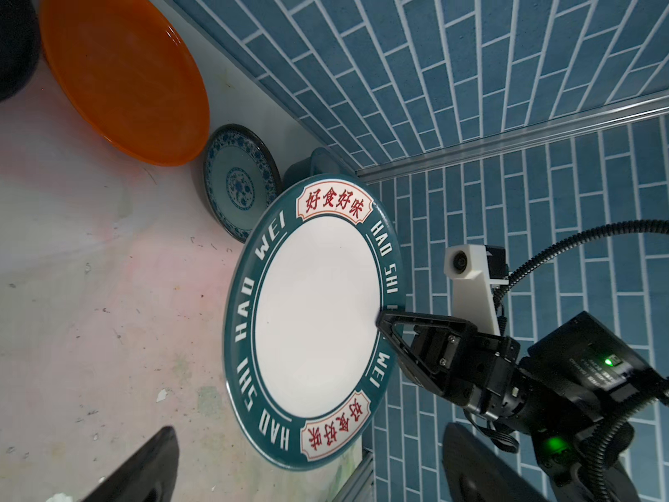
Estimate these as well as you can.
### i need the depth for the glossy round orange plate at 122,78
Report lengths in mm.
261

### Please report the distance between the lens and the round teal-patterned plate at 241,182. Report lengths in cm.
39.1

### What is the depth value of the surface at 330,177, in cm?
17.0

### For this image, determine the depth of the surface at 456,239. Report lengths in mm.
727

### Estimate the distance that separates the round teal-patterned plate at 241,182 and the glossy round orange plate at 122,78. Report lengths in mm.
160

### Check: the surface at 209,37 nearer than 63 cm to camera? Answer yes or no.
yes

